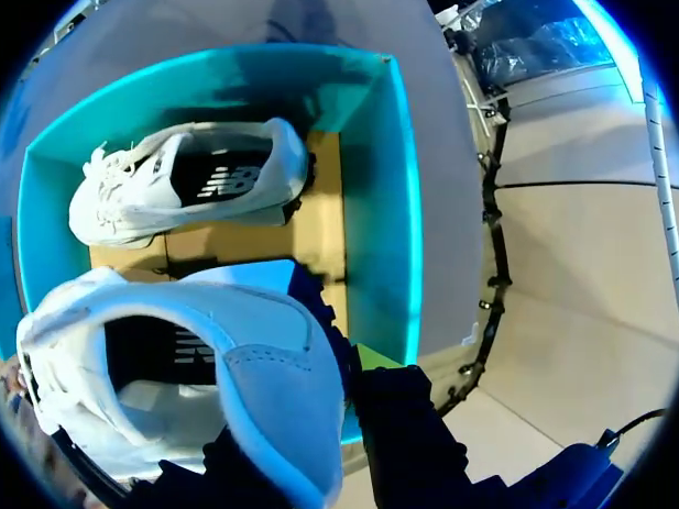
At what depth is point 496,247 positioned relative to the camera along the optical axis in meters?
1.40

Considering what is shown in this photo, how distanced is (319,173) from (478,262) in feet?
0.94

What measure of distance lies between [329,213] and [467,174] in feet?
0.77

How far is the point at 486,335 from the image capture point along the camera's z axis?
1.46 meters

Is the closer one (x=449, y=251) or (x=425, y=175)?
(x=425, y=175)

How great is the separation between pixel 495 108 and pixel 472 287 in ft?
5.78

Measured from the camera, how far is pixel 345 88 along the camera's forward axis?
0.16 meters

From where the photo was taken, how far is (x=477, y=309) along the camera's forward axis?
1.148 ft

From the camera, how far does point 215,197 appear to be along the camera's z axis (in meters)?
0.18

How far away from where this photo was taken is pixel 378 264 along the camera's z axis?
18.7 centimetres

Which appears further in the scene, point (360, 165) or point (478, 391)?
point (478, 391)

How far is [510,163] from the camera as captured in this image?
42.80 inches

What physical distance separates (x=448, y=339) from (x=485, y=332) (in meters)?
1.55

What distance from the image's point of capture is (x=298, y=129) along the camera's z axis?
234 millimetres

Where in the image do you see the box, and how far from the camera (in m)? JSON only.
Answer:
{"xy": [387, 207], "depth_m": 0.161}

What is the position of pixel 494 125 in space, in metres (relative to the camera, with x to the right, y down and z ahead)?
(1.198, -0.992, 1.294)

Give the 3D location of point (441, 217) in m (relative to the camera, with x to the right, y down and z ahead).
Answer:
(0.145, -0.053, 0.305)

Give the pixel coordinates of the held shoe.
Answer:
(240, 372)

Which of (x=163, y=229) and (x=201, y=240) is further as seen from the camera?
(x=201, y=240)
